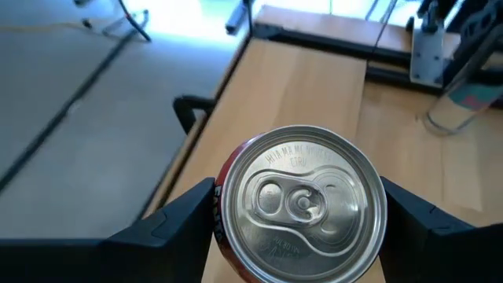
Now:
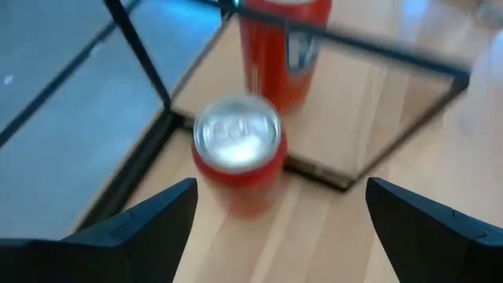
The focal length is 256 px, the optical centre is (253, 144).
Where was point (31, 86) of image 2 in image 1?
[7, 157]
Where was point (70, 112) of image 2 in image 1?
[49, 181]
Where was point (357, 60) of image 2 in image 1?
hidden
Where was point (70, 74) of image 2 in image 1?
[48, 140]
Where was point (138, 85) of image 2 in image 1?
[119, 145]
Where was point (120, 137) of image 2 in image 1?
[102, 203]
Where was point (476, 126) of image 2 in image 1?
hidden
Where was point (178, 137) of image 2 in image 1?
out of view
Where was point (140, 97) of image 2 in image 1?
[121, 158]
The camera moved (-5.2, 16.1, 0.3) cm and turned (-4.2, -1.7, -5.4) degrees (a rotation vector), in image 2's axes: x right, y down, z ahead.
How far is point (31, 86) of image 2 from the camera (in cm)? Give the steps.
In image 1: (7, 157)
Lens distortion: small
With the camera's turn undone = (7, 157) rotated by (4.2, 1.7, 5.4) degrees = (21, 116)
Parallax in y = 116 − 86 = 30 px
Pixels from centre = 116 − 144 = -28 px
Depth = (focal length × move down − pixels from centre × move ahead) / parallax = (256 × 16.1 − (-28) × 0.3) / 30 = (4121.6 − (-8.4)) / 30 = 4130 / 30 = 137.7 cm
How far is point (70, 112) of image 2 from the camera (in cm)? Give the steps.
In image 1: (49, 181)
Lens distortion: small
With the camera's turn undone = (49, 181) rotated by (4.2, 1.7, 5.4) degrees = (60, 143)
Parallax in y = 143 − 112 = 31 px
Pixels from centre = 143 − 144 = -1 px
Depth = (focal length × move down − pixels from centre × move ahead) / parallax = (256 × 16.1 − (-1) × 0.3) / 31 = (4121.6 − (-0.3)) / 31 = 4121.9 / 31 = 133.0 cm
